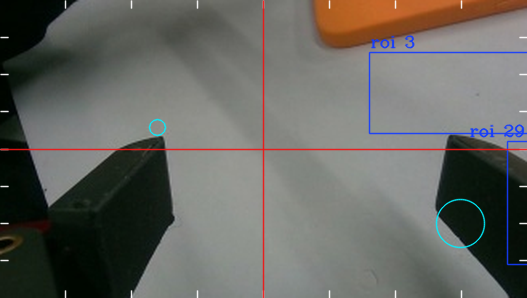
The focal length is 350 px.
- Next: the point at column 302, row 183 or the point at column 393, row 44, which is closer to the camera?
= point at column 302, row 183
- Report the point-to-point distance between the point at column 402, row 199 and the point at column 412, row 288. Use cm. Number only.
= 3.3
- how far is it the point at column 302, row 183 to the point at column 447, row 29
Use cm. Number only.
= 10.4
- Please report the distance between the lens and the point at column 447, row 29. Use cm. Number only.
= 16.6
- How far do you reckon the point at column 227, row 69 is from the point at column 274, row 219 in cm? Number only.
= 9.9
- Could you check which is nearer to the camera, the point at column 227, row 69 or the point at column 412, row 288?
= point at column 412, row 288
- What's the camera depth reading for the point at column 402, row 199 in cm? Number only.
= 13.0
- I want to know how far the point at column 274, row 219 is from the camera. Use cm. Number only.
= 14.4
